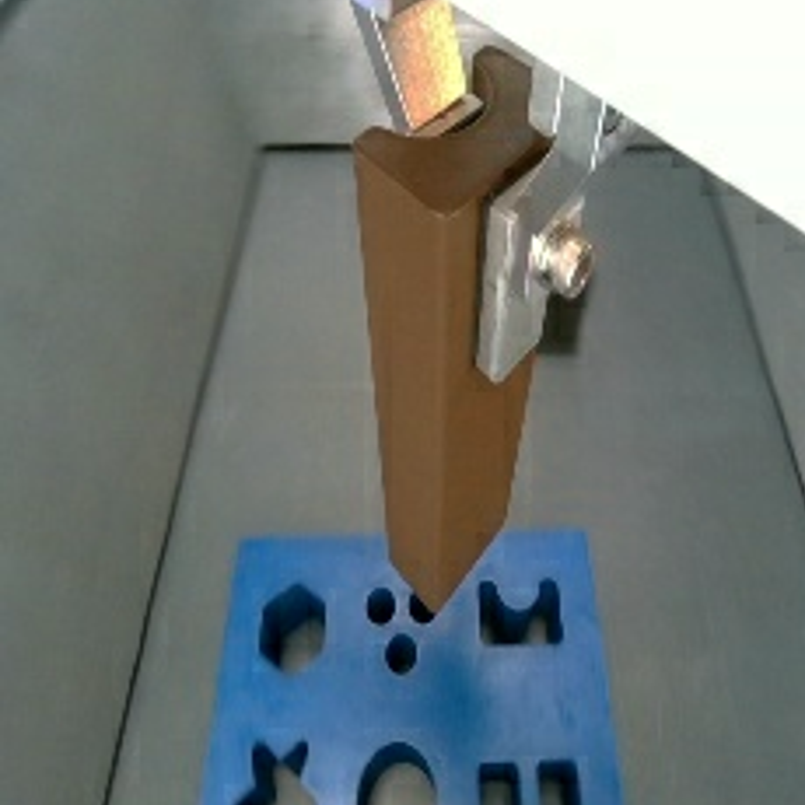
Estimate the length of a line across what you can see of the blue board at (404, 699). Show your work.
Real size ≈ 22.6 cm
Edges: (218, 699), (607, 699)
Size in pixels = 607 - 218 = 389 px
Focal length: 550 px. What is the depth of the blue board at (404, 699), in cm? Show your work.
Distance from the camera = focal length × real size / size in pixels = 550 × 22.6 / 389 = 32.0 cm
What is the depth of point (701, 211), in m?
0.575
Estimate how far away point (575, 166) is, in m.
0.104
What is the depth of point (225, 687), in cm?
32.0
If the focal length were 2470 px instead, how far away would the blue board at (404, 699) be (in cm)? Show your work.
Distance from the camera = focal length × real size / size in pixels = 2470 × 22.6 / 389 = 143.5 cm
